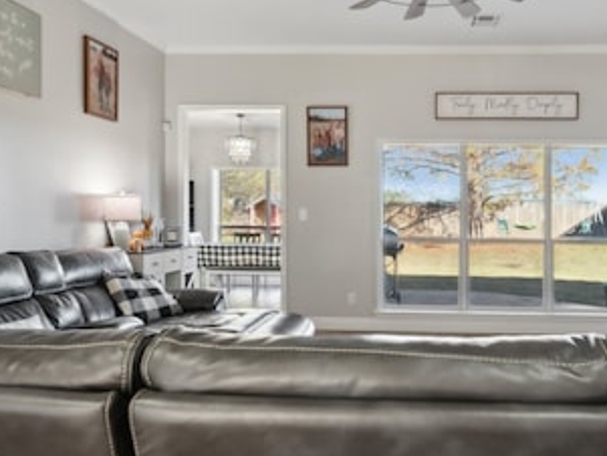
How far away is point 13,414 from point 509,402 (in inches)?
37.1

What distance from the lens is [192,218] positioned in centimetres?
987

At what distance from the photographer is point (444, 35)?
202 inches

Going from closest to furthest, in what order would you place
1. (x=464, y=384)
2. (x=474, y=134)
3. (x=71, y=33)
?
(x=464, y=384), (x=71, y=33), (x=474, y=134)

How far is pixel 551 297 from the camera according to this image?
542 cm

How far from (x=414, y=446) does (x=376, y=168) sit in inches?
189

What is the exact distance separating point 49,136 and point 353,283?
2936 millimetres

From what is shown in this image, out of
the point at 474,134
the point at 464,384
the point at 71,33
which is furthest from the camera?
the point at 474,134

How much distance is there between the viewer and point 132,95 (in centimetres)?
547

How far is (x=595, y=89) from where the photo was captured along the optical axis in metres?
5.21

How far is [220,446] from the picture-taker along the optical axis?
3.62ft

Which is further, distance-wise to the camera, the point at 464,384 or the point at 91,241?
the point at 91,241

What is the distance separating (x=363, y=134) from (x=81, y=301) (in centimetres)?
308

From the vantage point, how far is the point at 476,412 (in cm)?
99

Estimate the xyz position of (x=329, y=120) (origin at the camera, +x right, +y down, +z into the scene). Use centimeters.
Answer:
(30, -109, 575)

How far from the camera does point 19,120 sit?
13.4 ft

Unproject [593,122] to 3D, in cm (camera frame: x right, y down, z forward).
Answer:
(287, -105, 522)

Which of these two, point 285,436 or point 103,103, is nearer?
point 285,436

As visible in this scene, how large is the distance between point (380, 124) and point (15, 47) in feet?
10.2

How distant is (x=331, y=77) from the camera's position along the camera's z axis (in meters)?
5.76

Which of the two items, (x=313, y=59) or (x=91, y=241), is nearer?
(x=91, y=241)

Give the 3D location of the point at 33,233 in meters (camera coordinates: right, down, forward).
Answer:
(-1.78, 0.03, 4.21)

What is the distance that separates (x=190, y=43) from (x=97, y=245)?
89.3 inches
